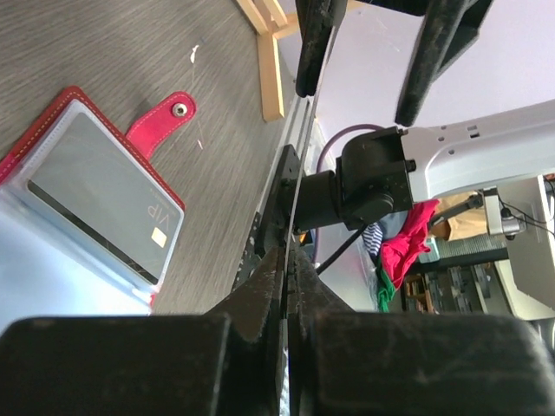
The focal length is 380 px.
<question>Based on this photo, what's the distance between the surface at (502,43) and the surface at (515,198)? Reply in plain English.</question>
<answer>Best guess: 42 cm.</answer>
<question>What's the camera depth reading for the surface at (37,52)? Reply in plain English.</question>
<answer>Looks like 19 cm.</answer>
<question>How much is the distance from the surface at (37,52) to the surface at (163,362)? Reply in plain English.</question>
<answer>Roughly 21 cm in a straight line.</answer>
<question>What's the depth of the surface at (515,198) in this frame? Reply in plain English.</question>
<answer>It's roughly 85 cm from the lens.</answer>
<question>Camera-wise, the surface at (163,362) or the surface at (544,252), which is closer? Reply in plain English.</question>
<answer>The surface at (163,362) is nearer the lens.</answer>
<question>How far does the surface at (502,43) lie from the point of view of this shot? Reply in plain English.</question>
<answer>It's 57 cm away.</answer>
